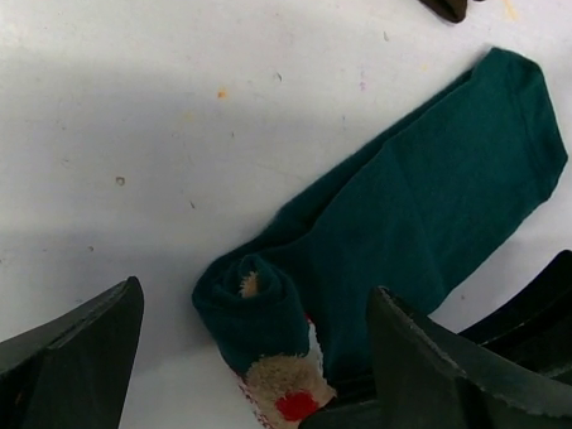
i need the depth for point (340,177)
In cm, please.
19.2 cm.
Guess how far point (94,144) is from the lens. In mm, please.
146 mm.
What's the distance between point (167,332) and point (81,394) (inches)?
2.7 in.
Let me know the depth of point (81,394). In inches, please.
4.0 in.
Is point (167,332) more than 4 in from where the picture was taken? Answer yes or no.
Yes.
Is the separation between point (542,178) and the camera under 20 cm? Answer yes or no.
No.
